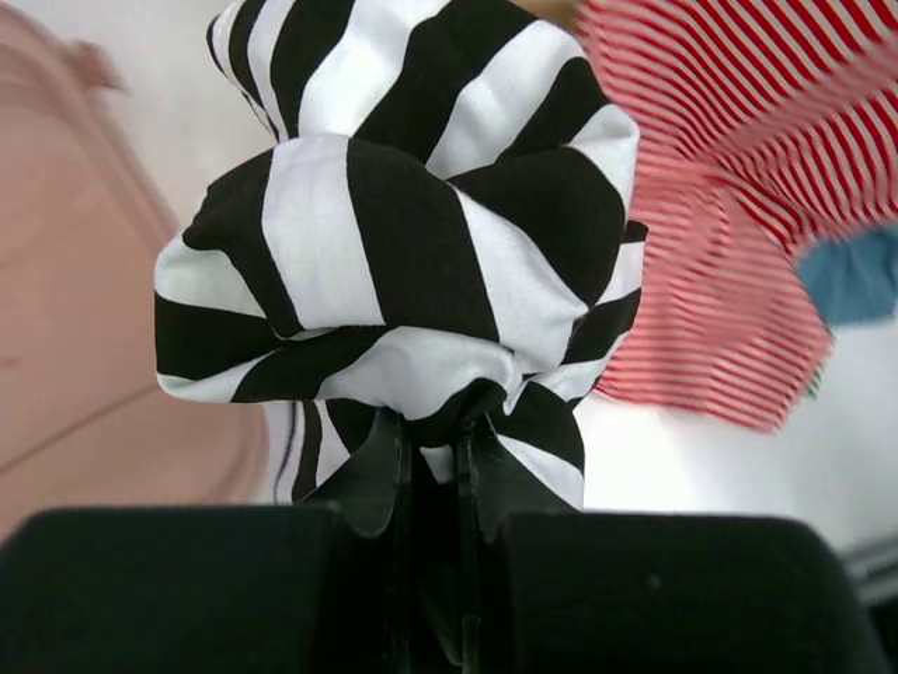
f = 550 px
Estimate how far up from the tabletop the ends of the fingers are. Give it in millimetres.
298 mm
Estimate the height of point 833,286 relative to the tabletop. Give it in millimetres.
44 mm
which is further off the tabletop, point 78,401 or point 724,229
point 724,229
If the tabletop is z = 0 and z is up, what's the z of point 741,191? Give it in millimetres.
77 mm
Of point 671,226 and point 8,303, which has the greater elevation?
point 671,226
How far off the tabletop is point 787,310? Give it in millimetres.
68 mm
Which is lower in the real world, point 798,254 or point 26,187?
point 26,187
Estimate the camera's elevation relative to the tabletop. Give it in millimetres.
446 mm
